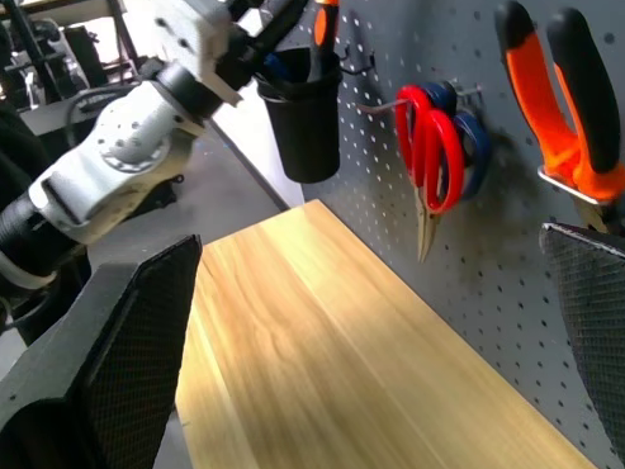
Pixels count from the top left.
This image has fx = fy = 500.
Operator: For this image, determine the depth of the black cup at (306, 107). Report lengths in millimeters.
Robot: Roughly 440 mm.
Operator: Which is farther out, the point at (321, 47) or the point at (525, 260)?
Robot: The point at (321, 47), I'd say.
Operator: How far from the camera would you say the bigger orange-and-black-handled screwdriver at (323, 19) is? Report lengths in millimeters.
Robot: Roughly 431 mm from the viewpoint.
